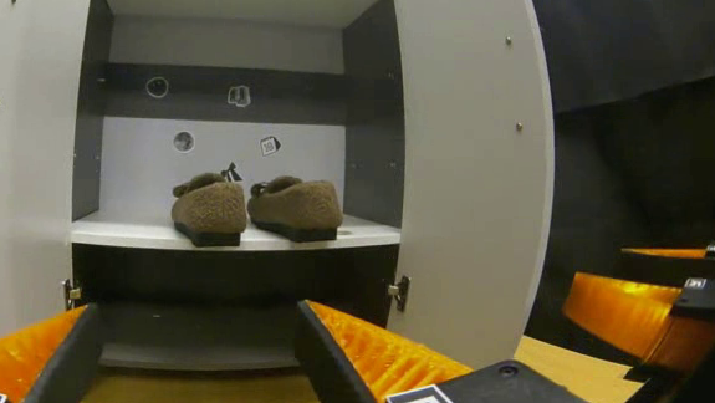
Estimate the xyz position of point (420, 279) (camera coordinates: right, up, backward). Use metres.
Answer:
(0.087, -0.114, -0.508)

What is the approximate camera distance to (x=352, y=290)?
687mm

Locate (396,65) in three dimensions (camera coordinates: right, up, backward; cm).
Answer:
(6.7, 22.3, -56.4)

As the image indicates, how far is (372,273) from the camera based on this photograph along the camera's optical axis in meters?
0.627

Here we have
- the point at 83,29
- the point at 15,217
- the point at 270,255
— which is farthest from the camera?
the point at 270,255

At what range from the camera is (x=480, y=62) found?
1.312 feet

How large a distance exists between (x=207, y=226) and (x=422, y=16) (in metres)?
0.409

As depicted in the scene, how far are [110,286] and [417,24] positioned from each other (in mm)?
695

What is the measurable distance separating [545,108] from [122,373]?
2.222 ft

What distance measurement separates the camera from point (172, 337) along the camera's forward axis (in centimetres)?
47.5

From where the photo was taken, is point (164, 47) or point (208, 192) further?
point (164, 47)

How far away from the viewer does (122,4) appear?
0.519 meters

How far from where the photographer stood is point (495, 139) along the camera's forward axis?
39.5 centimetres

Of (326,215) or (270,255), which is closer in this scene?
(326,215)

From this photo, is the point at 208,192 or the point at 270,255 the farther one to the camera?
the point at 270,255

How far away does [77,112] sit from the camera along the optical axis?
1.376ft

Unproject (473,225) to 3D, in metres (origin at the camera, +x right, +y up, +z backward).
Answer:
(0.129, -0.033, -0.429)

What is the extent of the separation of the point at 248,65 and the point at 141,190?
1.106 feet

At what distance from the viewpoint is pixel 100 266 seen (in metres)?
0.582

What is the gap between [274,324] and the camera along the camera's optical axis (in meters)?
0.590

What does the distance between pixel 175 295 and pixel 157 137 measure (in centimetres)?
33.4

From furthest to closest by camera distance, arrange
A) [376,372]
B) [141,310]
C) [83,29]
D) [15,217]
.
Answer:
1. [141,310]
2. [83,29]
3. [15,217]
4. [376,372]

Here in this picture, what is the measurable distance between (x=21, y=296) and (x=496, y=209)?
458 mm
